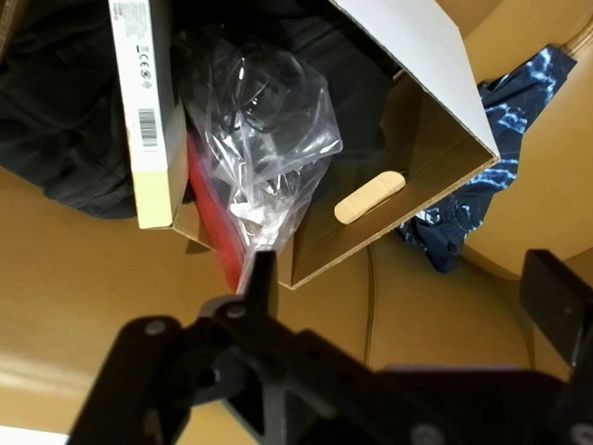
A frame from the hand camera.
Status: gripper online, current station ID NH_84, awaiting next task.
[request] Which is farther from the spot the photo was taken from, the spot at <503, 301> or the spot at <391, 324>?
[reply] spot at <503, 301>
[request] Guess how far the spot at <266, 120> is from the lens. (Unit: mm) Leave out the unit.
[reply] 408
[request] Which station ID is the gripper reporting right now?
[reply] The gripper is reporting station ID NH_84.
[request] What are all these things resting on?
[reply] A tan, leather-like padded seat
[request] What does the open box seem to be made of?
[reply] It seems to be made of cardboard.
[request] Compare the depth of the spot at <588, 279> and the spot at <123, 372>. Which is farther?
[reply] spot at <588, 279>
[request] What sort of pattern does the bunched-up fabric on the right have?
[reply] It is dark blue with pale blue and white streaks.
